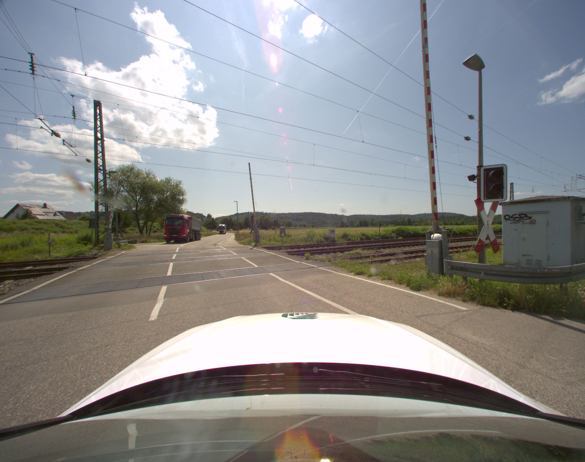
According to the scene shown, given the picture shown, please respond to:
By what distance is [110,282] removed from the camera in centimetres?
707

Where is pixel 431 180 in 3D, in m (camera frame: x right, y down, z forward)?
(3.58, -1.28, 5.80)

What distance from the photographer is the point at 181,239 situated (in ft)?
89.8

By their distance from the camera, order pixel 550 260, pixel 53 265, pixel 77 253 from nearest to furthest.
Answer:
pixel 550 260
pixel 53 265
pixel 77 253

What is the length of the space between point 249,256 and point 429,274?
9.01 meters

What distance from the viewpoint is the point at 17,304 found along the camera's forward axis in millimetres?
5078

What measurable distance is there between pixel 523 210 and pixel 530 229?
705 millimetres

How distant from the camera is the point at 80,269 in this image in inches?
366

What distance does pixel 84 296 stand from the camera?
223 inches

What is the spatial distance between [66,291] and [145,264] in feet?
13.1

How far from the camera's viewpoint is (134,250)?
17.6 meters

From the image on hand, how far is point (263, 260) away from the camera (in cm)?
1091

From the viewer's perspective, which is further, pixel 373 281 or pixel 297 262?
pixel 297 262

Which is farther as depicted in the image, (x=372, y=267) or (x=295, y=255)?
(x=295, y=255)

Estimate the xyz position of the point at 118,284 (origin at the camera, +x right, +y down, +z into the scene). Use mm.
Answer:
(-5535, 1678, 6815)

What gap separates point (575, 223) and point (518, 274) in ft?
19.2

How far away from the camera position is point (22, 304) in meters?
5.01

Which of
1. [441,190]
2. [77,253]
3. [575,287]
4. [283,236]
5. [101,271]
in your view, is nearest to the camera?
[575,287]

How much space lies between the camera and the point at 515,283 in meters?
4.26

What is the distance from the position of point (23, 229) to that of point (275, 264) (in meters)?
47.8

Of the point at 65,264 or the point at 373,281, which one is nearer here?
the point at 373,281

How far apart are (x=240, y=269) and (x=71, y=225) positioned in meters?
56.2

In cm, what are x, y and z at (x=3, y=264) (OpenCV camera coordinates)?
(-1570, 186, 1172)
